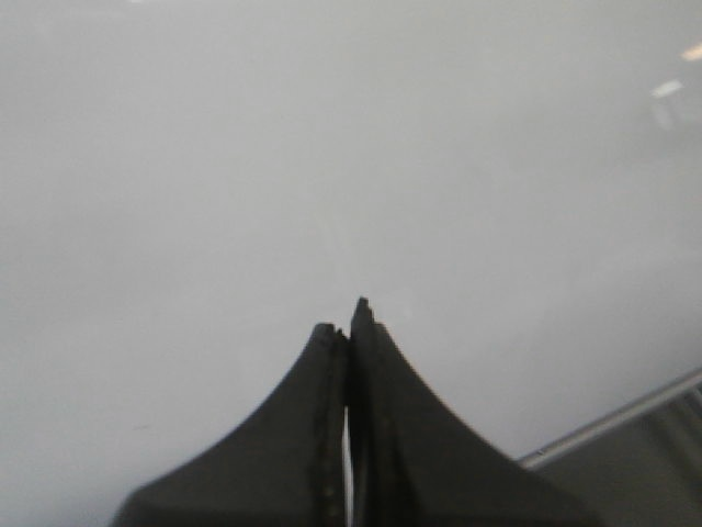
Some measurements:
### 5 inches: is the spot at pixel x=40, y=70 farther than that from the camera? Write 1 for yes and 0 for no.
1

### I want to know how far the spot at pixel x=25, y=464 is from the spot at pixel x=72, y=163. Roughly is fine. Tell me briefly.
6 inches or so.

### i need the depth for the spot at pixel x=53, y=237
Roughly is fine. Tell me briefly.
I'd say 10 inches.

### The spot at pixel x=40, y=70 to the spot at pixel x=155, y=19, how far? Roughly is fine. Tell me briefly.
Looks like 2 inches.

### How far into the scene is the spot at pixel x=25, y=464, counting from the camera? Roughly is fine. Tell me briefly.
Roughly 11 inches.

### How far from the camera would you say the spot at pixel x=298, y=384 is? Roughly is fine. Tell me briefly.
The spot at pixel x=298, y=384 sits about 4 inches away.

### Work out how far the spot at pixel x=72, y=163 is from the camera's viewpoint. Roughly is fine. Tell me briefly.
Around 10 inches.

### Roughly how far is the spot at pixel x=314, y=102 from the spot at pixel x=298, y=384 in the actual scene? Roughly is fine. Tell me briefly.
It's about 8 inches.

